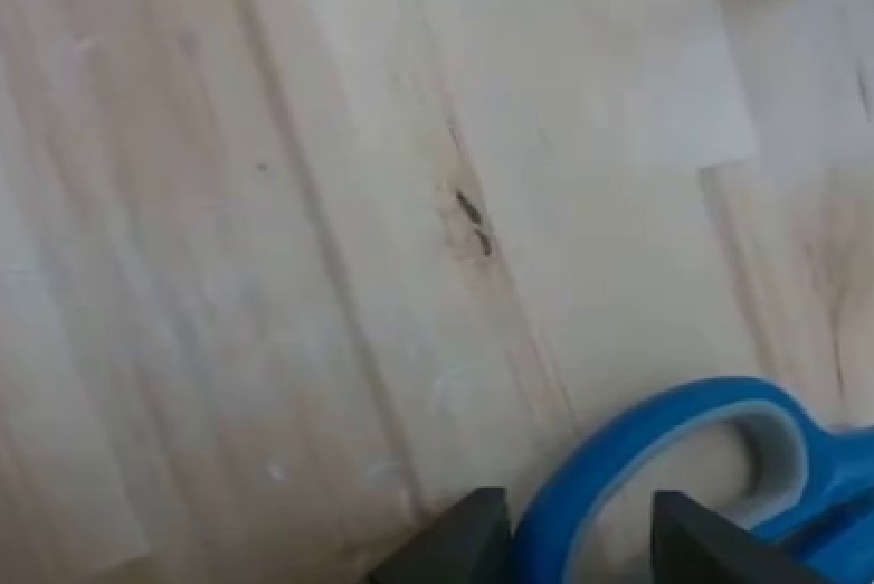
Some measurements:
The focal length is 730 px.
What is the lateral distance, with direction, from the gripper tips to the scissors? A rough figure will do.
Right 5 cm

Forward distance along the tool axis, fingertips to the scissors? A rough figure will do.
About 1 cm

